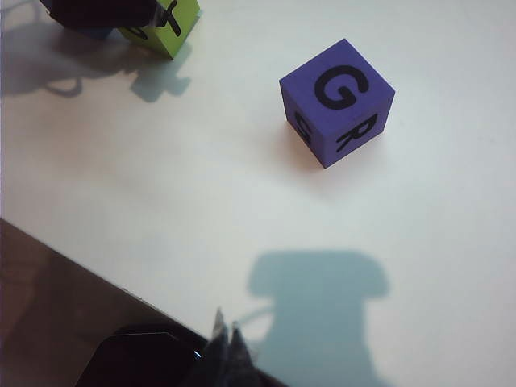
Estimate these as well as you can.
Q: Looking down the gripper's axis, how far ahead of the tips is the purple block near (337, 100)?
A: About 6.1 inches.
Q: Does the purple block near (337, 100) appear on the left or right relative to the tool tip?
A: Right.
